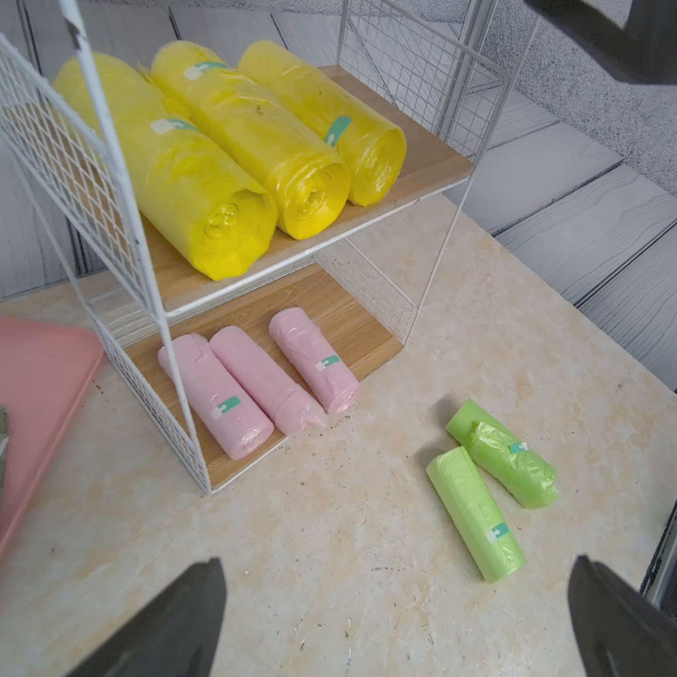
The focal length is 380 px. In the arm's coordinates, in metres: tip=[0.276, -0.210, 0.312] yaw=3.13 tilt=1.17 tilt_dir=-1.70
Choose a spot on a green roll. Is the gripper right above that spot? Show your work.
Green roll: pixel (453, 473)
Where the gripper would land: (295, 654)
Gap right in the picture ≈ 0.144 m
Gap up in the picture ≈ 0.148 m
Picture right, in the arm's axes = (cos(yaw), sin(yaw)) = (cos(3.13), sin(3.13)) = (-1.000, 0.012)
Picture up, in the arm's axes = (-sin(yaw), cos(yaw)) = (-0.012, -1.000)
Move = gap right · picture right + gap up · picture up = 0.144 · (-1.000, 0.012) + 0.148 · (-0.012, -1.000) = (-0.146, -0.146) m
New position = tip + move = (0.276, -0.210) + (-0.146, -0.146) = (0.130, -0.356) m
Distance to move = √((-0.146)² + (-0.146)²) = 0.206 m
Lined up (within 0.02 m)? 0.206 ≥ 0.02, so no
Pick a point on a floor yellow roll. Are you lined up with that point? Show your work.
Floor yellow roll: pixel (209, 207)
Where the gripper would land: (295, 654)
Gap right in the picture ≈ -0.081 m
Gap up in the picture ≈ 0.140 m
Picture right, in the arm's axes = (cos(yaw), sin(yaw)) = (cos(3.13), sin(3.13)) = (-1.000, 0.012)
Picture up, in the arm's axes = (-sin(yaw), cos(yaw)) = (-0.012, -1.000)
Move = gap right · picture right + gap up · picture up = -0.081 · (-1.000, 0.012) + 0.140 · (-0.012, -1.000) = (0.079, -0.141) m
New position = tip + move = (0.276, -0.210) + (0.079, -0.141) = (0.355, -0.351) m
Distance to move = √(0.079² + (-0.141)²) = 0.162 m
Lined up (within 0.02 m)? 0.162 ≥ 0.02, so no
